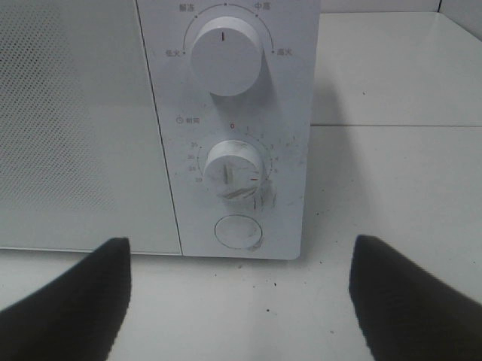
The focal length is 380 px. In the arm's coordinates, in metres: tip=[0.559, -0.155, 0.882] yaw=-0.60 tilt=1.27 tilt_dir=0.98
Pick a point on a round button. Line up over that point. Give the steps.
Round button: pixel (239, 231)
Spot straight below the gripper: below the picture
Offset right in the picture ≈ 0.001 m
Offset up in the picture ≈ 0.117 m
Picture right, in the arm's axes = (cos(yaw), sin(yaw)) = (cos(-0.60), sin(-0.60)) = (0.825, -0.565)
Picture up, in the arm's axes = (-sin(yaw), cos(yaw)) = (0.565, 0.825)
Move = offset right · picture right + offset up · picture up = 0.001 · (0.825, -0.565) + 0.117 · (0.565, 0.825) = (0.067, 0.096) m
New position = tip + move = (0.559, -0.155) + (0.067, 0.096) = (0.626, -0.059) m
Length of the move = √(0.067² + 0.096²) = 0.117 m
Lined up to begin with (within 0.02 m)? 0.117 ≥ 0.02, so no
